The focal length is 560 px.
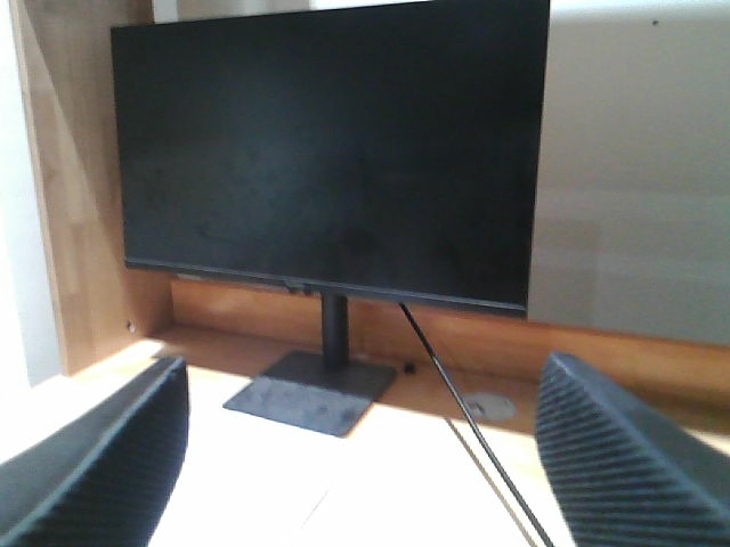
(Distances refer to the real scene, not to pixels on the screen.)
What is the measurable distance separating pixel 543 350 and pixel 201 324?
0.57m

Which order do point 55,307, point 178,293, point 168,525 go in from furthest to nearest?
point 178,293 → point 55,307 → point 168,525

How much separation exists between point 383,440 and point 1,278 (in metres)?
0.59

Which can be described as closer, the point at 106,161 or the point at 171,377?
the point at 171,377

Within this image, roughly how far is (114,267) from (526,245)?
621 millimetres

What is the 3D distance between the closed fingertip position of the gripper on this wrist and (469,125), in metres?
0.48

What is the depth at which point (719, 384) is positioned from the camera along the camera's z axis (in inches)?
27.05

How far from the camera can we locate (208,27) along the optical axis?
66.7 centimetres

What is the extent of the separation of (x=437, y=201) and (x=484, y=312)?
5.03 inches

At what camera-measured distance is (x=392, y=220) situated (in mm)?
616

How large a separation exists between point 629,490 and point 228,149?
2.157 ft

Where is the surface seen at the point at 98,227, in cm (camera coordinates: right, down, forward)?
(-38.8, -4.0, 82.6)

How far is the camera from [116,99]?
0.74 meters

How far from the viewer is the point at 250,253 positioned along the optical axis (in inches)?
27.59

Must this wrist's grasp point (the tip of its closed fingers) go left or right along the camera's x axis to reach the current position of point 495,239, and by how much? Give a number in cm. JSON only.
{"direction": "right", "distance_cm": 13.4}

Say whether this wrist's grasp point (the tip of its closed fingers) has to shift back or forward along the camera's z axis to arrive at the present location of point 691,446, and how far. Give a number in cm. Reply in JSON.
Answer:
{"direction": "back", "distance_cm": 3.7}

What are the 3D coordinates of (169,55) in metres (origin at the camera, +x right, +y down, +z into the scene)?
(-0.239, -0.246, 0.695)

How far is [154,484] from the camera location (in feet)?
0.33

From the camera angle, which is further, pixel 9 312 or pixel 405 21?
pixel 9 312

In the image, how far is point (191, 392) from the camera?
74.8cm

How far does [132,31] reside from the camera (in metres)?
0.71

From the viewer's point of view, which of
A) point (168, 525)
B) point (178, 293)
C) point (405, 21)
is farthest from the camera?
point (178, 293)

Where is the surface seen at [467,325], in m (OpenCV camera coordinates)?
(0.145, 0.100, 0.792)

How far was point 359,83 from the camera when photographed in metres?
0.60

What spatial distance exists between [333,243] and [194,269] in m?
0.21

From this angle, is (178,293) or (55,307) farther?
(178,293)

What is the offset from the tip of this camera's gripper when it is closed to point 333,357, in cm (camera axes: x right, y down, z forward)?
(-4.3, 11.5, 67.0)
